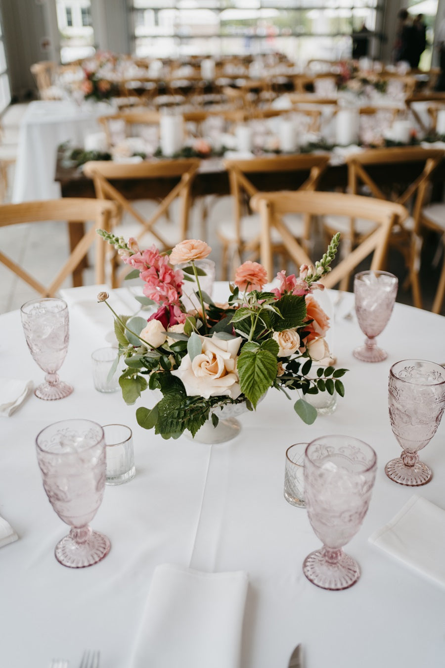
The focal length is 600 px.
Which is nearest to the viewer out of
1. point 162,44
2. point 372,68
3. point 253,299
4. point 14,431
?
point 253,299

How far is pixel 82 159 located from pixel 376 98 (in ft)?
13.5

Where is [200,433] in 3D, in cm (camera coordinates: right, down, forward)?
(-4, 17, 101)

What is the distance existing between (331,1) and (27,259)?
39.7 ft

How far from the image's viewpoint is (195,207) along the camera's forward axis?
208 inches

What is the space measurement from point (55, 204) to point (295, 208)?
2.69ft

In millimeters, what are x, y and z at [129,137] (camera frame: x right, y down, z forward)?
(-751, -1584, 4844)

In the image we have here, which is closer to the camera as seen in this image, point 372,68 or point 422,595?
point 422,595

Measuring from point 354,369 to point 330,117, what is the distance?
4.59 meters

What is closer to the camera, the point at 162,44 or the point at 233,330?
the point at 233,330

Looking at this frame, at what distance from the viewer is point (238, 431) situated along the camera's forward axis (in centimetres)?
104

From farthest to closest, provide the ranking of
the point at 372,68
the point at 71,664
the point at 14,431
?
the point at 372,68, the point at 14,431, the point at 71,664

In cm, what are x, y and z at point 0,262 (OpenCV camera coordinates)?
(-72, -23, 196)

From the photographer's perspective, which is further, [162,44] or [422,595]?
[162,44]

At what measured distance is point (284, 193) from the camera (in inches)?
82.7

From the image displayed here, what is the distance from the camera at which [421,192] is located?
3.10m

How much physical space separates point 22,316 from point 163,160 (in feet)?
8.02

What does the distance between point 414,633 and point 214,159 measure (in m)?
3.11

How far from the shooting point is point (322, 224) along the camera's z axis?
4.43 m

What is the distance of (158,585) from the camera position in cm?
72

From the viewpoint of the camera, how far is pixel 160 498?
0.89 meters

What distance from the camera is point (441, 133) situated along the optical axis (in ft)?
13.0

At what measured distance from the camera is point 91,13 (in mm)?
12789
